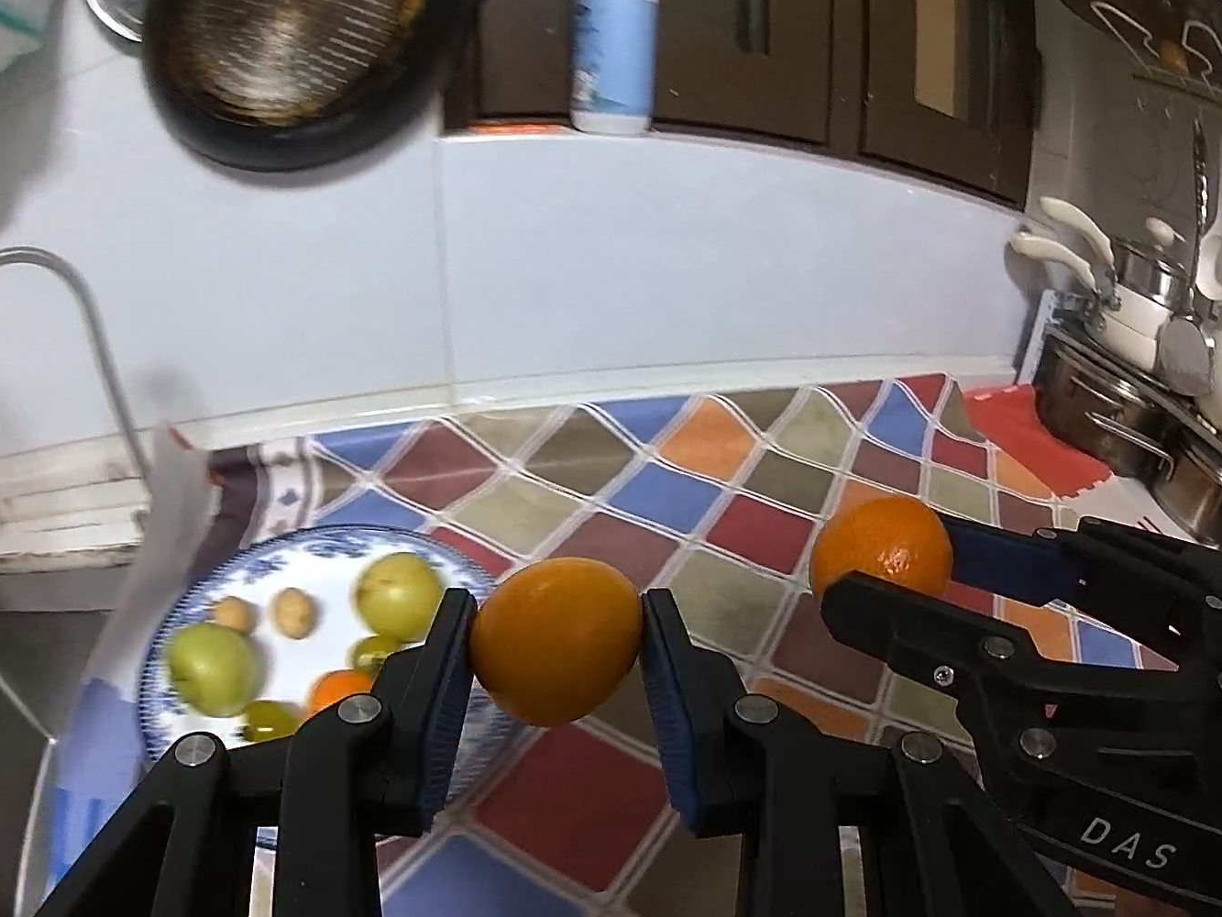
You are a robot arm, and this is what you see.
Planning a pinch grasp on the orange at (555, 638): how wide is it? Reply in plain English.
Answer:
The true width of the orange at (555, 638) is 3.0 cm.
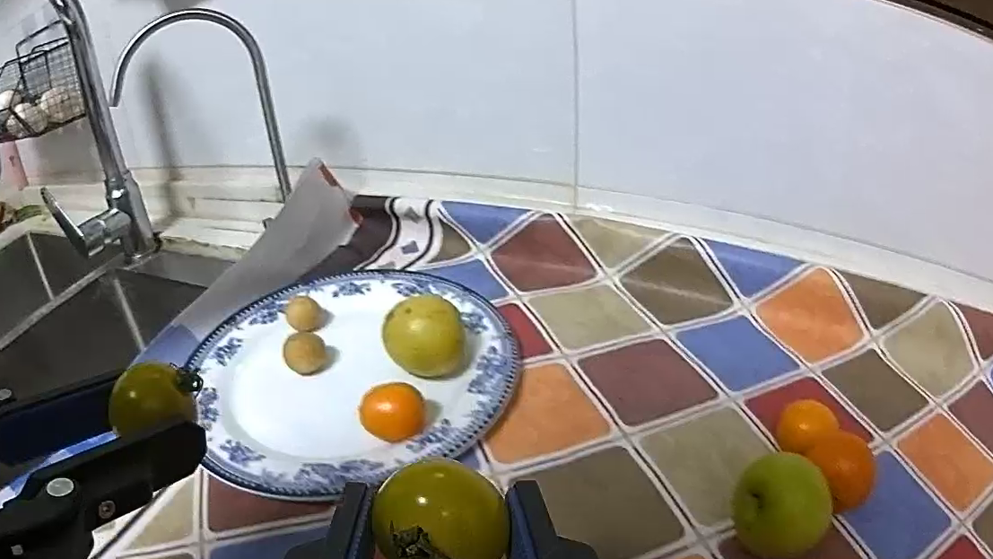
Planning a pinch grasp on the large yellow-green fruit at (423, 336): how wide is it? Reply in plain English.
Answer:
The true width of the large yellow-green fruit at (423, 336) is 4.8 cm.
